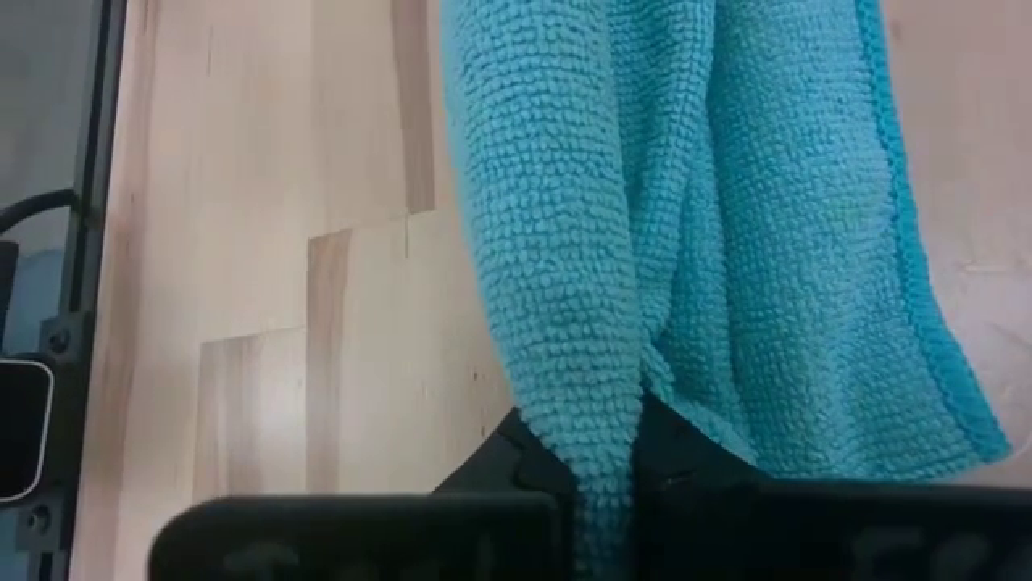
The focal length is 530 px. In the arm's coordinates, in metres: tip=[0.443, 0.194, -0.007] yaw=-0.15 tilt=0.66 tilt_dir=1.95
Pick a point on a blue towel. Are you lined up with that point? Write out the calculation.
Blue towel: at (594, 423)
Going straight down, the gripper lands at: (568, 382)
Gap right in the image ≈ 0.013 m
Gap up in the image ≈ -0.007 m
Image right, in the arm's axes = (cos(yaw), sin(yaw)) = (cos(-0.15), sin(-0.15)) = (0.989, -0.149)
Image up, in the arm's axes = (-sin(yaw), cos(yaw)) = (0.149, 0.989)
Move = gap right * image right + gap up * image up = 0.013 * (0.989, -0.149) + (-0.007) * (0.149, 0.989) = (0.012, -0.009) m
New position = tip + move = (0.443, 0.194) + (0.012, -0.009) = (0.455, 0.185) m
Distance to move = sqrt(0.012^2 + (-0.009)^2) = 0.015 m
Lined up (within 0.02 m)? 0.015 < 0.02, so yes
